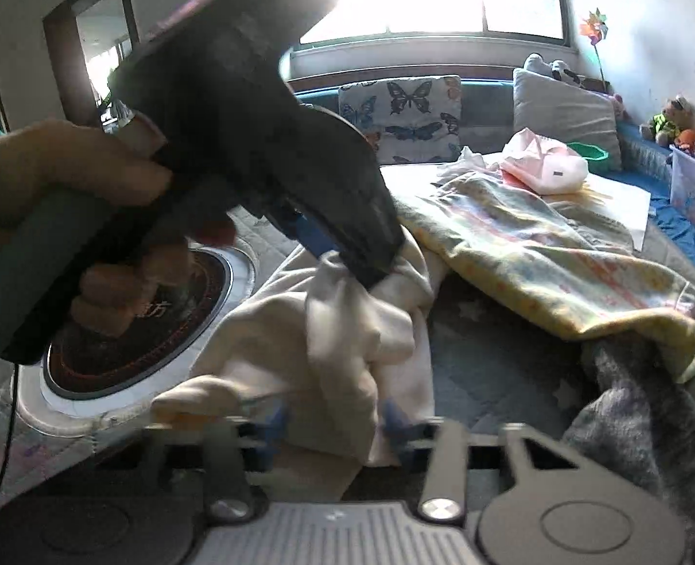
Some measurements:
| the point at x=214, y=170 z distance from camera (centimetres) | 11.4 |
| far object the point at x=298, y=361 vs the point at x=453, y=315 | point at x=453, y=315 |
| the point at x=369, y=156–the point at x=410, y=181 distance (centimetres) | 39.5 |
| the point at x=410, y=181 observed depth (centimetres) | 48.8 |
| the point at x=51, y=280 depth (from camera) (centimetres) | 9.2 |
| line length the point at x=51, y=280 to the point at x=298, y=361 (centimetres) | 11.1 |
